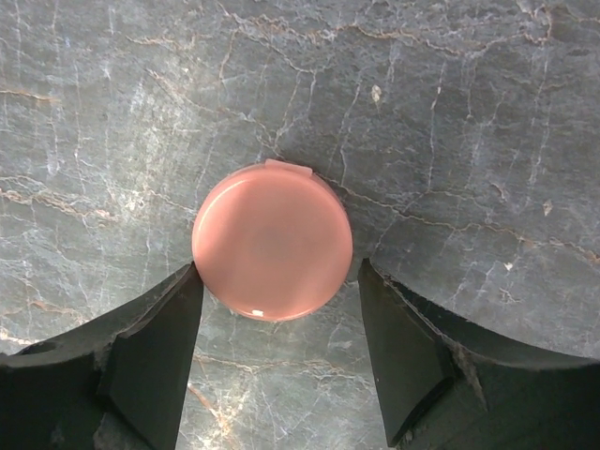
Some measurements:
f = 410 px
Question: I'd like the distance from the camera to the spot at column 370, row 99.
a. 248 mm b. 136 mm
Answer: b

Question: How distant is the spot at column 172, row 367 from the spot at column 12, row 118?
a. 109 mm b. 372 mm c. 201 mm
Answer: a

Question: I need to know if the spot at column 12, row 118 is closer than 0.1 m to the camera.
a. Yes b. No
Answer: b

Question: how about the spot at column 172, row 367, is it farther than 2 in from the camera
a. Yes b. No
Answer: a

